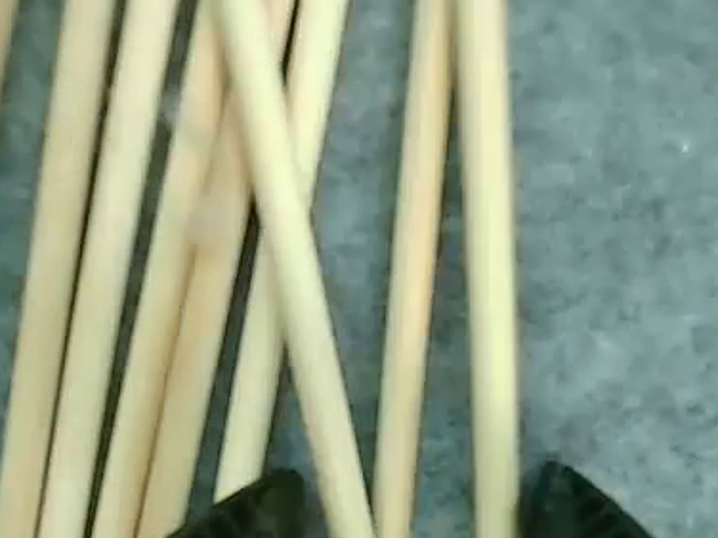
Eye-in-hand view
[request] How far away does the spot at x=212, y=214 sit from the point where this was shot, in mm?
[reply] 122 millimetres
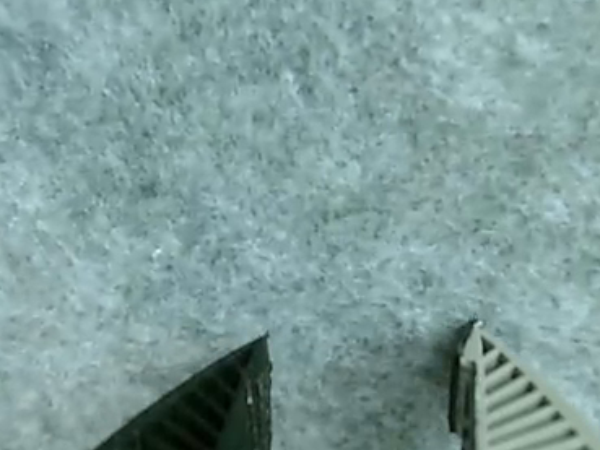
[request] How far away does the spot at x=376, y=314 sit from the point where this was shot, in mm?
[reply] 143 millimetres
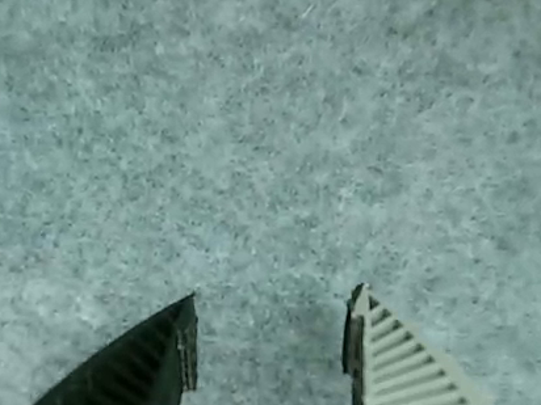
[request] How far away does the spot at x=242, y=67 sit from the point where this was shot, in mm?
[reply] 126 millimetres
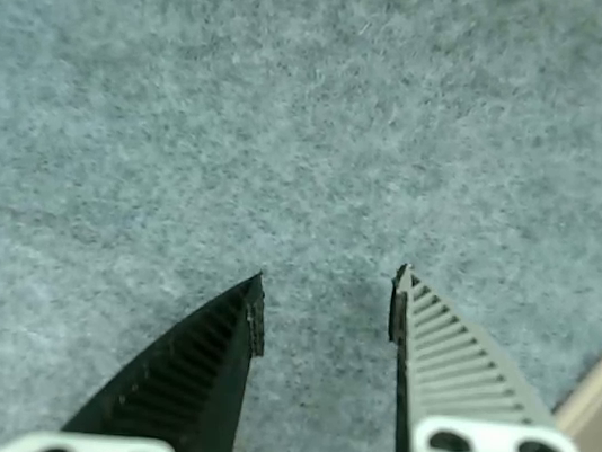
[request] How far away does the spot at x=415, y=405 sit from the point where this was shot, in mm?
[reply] 87 millimetres
